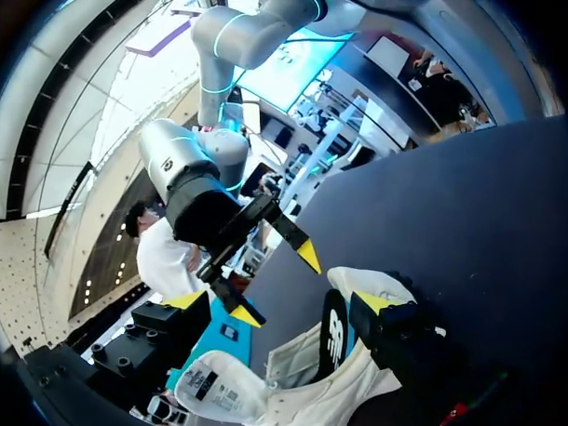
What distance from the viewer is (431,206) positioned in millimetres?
231

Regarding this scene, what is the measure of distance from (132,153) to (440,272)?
619.5 centimetres

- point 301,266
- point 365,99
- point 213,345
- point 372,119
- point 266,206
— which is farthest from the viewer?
point 365,99

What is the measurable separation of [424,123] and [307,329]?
6.691ft

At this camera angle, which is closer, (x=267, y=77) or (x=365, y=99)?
(x=267, y=77)

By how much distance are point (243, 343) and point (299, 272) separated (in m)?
0.264

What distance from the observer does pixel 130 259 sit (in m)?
5.792

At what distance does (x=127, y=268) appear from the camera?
18.506ft

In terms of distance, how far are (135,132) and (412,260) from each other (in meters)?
6.069

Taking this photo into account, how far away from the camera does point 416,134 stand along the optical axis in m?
1.484

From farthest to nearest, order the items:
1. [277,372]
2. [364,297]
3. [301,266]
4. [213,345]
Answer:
[301,266], [213,345], [277,372], [364,297]

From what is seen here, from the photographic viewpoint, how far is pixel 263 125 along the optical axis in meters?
5.316

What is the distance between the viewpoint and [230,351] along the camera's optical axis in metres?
0.393

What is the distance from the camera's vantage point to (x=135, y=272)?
5.833 m

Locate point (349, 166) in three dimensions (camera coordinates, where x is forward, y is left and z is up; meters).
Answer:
(3.013, -1.063, 0.766)

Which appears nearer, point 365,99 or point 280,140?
point 365,99

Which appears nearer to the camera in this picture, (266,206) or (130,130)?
(266,206)

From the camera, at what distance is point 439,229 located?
19.6 cm

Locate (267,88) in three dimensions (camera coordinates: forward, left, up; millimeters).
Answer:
(1213, 113, 896)

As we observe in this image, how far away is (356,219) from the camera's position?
437mm

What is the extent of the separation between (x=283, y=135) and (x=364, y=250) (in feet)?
17.678

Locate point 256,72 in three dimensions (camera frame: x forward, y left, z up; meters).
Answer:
(1.169, 0.195, 1.040)

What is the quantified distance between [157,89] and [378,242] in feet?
18.893
